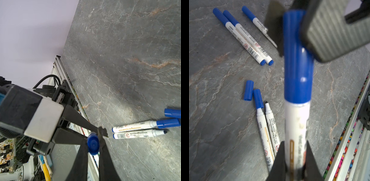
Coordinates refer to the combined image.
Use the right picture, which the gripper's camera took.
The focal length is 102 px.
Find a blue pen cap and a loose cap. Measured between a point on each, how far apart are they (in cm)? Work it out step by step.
Blue pen cap: pixel (297, 62), depth ≈ 4.0 cm
Loose cap: pixel (248, 90), depth ≈ 18.2 cm
Difference in the image plane ≈ 8.0 cm
Depth difference = 18.2 - 4.0 = 14.2 cm
Distance = sqrt(difference in the image plane^2 + depth difference^2) = sqrt(8.0^2 + 14.2^2) = 16.3 cm
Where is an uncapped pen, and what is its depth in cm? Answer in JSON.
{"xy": [270, 123], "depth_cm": 18.1}
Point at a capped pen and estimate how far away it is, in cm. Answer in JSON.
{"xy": [261, 119], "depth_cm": 17.7}
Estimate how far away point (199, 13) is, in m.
0.197
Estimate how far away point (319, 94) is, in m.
0.265
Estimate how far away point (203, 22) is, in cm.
19.5
